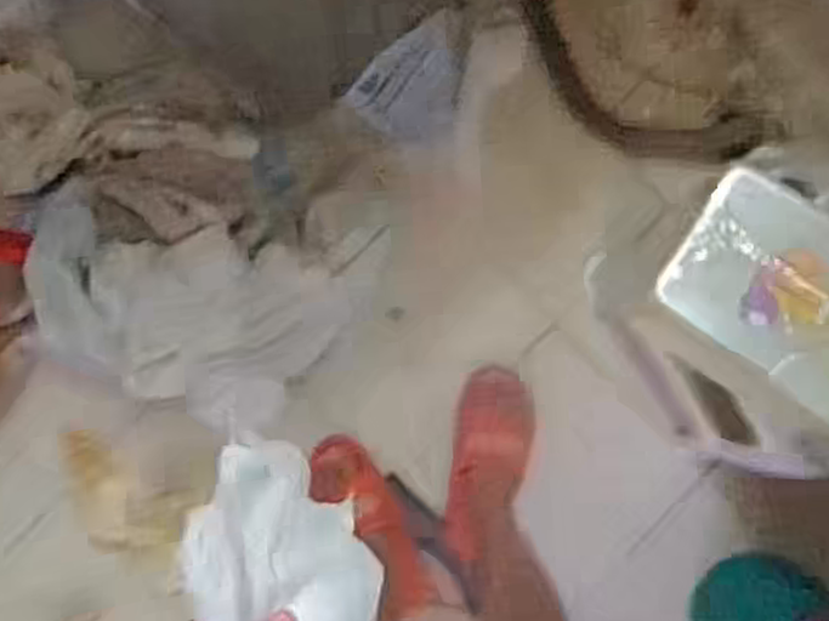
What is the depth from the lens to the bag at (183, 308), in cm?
107.8
